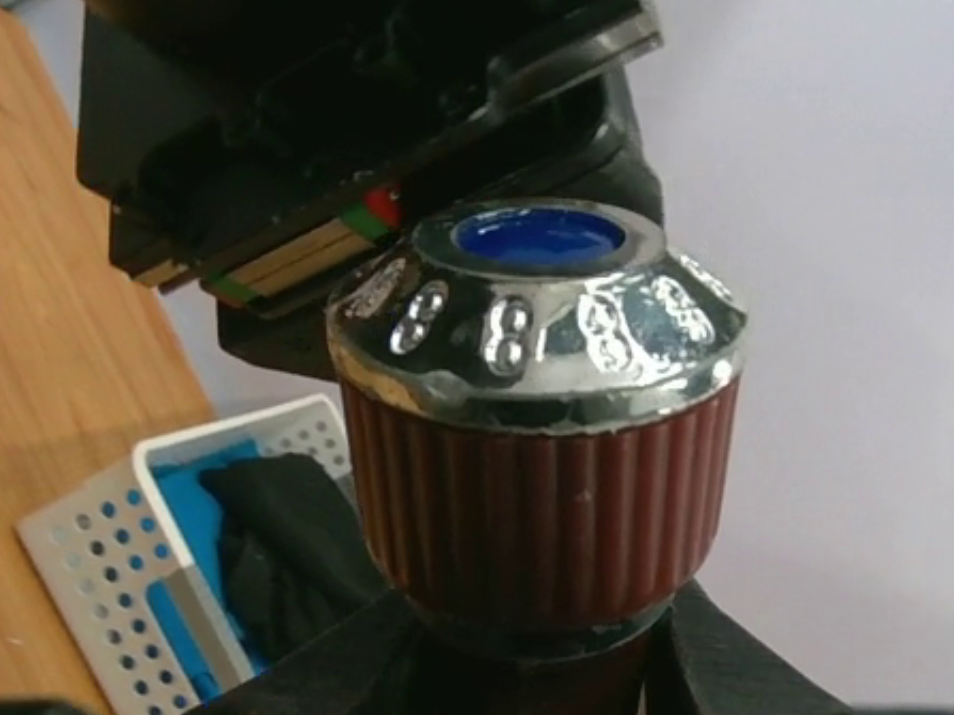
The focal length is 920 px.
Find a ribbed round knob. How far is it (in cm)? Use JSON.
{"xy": [536, 338], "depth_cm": 7.5}
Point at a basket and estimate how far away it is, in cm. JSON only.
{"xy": [114, 562], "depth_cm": 45.5}
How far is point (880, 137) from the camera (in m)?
0.689
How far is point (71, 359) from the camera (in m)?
0.573
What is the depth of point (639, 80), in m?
0.699
